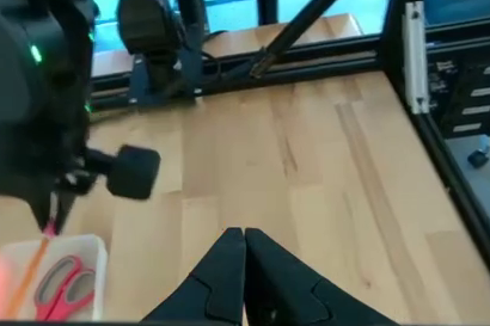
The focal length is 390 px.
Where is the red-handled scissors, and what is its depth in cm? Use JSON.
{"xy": [65, 293], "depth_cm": 45.4}
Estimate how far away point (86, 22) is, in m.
0.28
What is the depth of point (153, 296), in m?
0.45
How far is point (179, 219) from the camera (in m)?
0.51
